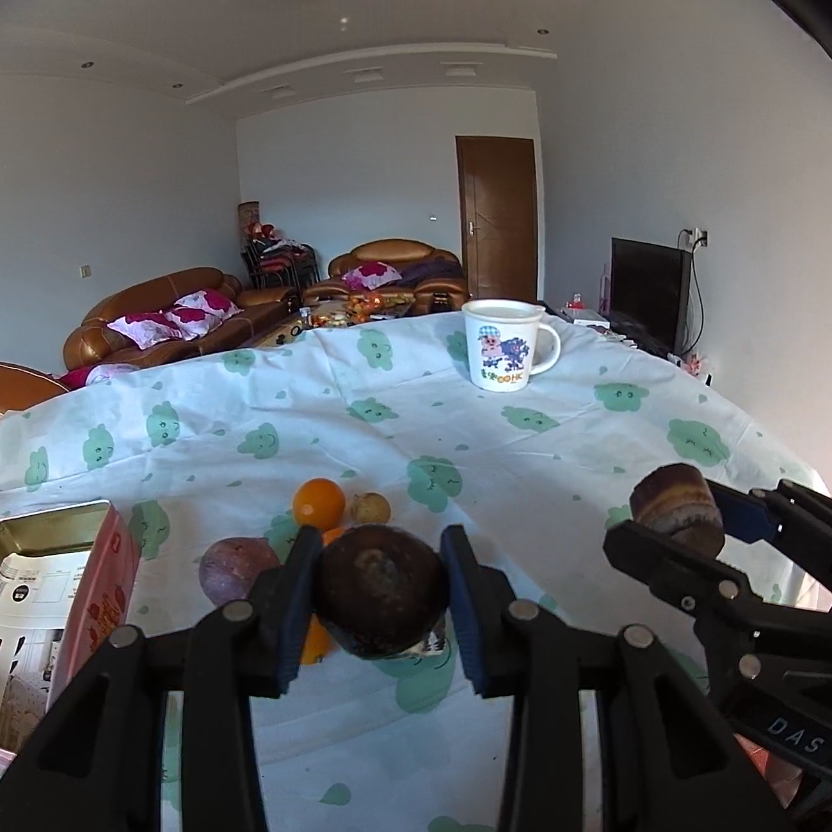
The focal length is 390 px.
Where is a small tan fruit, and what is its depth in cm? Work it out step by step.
Position in the image: (372, 507)
Endpoints: (349, 508), (390, 508)
Apparent span = 390 - 349 = 41 px
Physical span: about 2.8 cm
Distance = focal length * physical span / apparent span = 390 * 2.8 / 41 = 26.6 cm
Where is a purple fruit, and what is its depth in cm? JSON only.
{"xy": [236, 567], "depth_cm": 18.7}
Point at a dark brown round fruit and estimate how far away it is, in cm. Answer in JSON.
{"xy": [383, 592], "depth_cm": 9.6}
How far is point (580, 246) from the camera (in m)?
3.06
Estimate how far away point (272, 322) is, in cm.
313.4
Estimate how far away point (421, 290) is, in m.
3.36
